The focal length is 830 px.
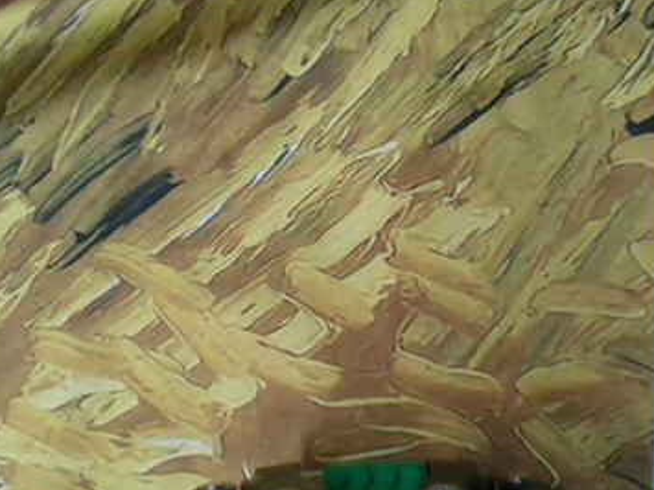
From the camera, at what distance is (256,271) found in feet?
0.898

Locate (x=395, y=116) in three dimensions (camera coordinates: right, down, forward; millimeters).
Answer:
(22, -42, 269)

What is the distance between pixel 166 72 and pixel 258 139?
3.9 cm

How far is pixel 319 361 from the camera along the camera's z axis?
0.268 metres

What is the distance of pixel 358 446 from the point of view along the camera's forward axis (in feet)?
0.865

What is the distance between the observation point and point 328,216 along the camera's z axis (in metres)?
0.271

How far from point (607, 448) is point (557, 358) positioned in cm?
3.1

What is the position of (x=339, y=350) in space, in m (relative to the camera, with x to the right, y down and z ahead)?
(0.004, 0.034, 0.267)

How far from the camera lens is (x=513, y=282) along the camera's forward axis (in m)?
0.259

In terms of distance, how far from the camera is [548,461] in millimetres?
253

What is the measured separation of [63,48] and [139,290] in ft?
0.267

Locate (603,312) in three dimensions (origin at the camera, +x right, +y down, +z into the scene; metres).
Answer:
(0.085, 0.021, 0.253)

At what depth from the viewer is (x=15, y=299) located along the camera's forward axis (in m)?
0.289

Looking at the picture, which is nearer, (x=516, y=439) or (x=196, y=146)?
(x=516, y=439)

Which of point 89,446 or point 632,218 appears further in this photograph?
point 89,446

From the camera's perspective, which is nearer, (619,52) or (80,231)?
(619,52)

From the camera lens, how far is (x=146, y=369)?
0.916 feet

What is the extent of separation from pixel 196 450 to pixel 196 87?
12.0 centimetres

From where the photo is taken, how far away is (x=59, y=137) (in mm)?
290

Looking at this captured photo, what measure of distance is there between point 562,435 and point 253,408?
98 mm

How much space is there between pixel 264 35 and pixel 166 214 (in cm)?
6.8
